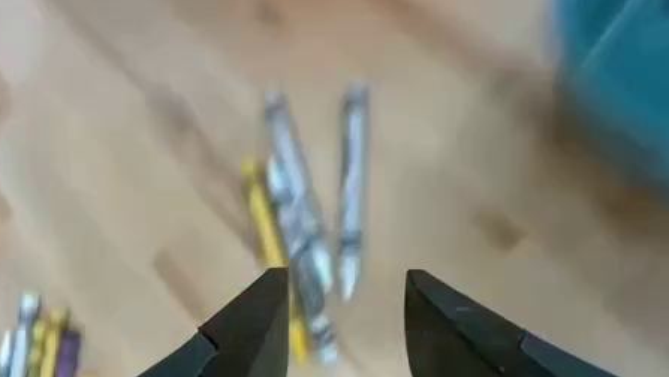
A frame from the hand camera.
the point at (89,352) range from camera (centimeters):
23
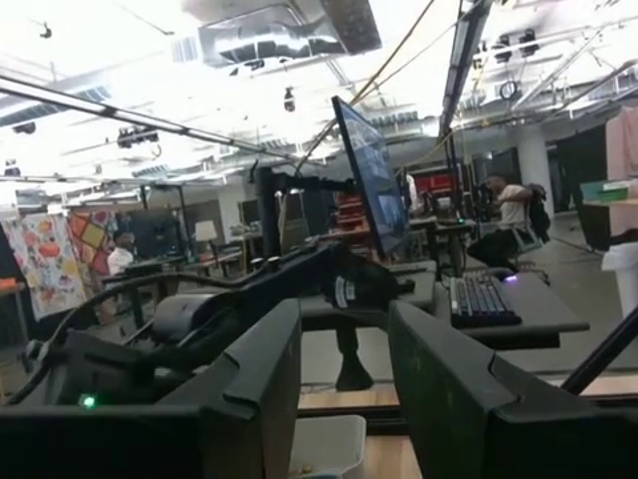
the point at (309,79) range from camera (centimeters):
475
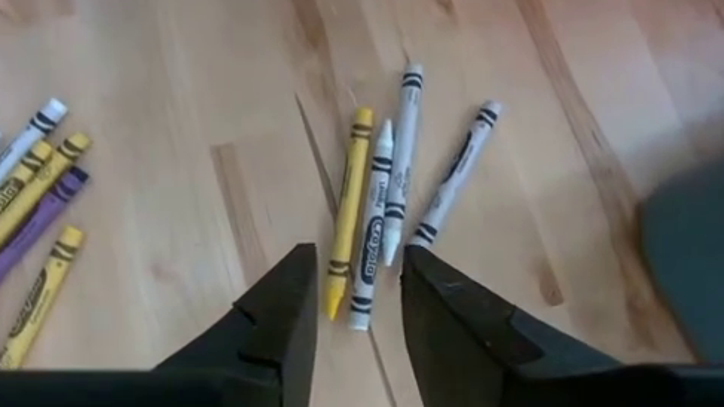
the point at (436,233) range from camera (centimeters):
21
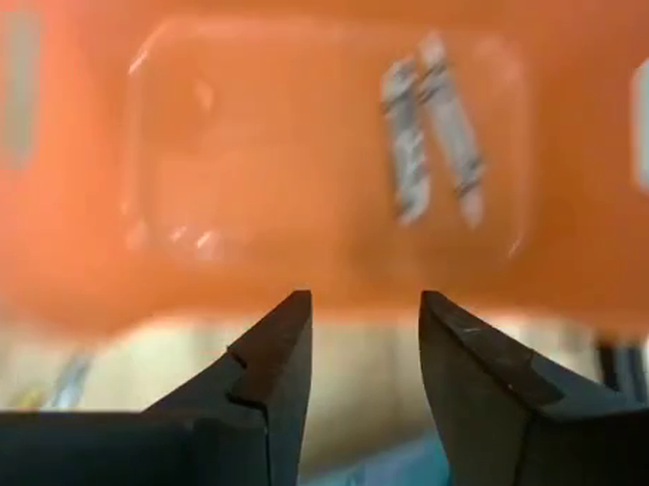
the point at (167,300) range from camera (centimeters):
21
